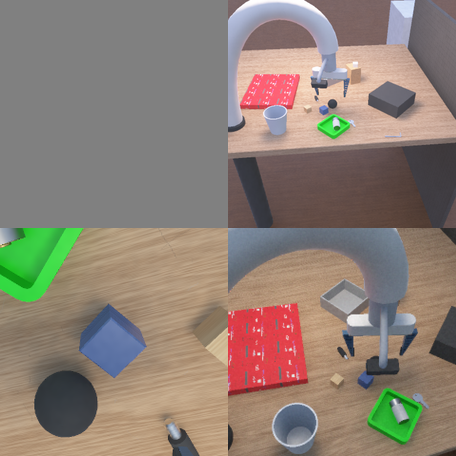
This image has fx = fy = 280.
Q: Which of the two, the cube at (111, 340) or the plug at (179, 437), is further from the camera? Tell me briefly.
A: the plug
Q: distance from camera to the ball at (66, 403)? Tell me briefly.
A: It's about 163 mm away.
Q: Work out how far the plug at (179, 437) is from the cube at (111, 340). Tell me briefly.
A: That's roughly 93 mm.
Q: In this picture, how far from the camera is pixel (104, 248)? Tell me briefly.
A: Somewhere near 163 mm.
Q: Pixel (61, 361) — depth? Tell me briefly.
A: Estimated at 193 mm.
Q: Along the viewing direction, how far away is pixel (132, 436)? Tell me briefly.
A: Close to 221 mm.
